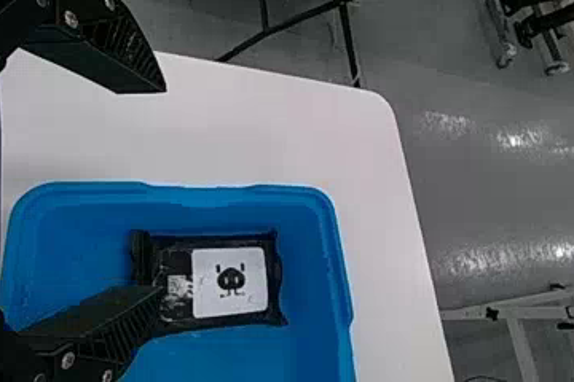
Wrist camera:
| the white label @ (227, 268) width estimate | 6.7cm |
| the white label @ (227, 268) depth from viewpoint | 30.7cm |
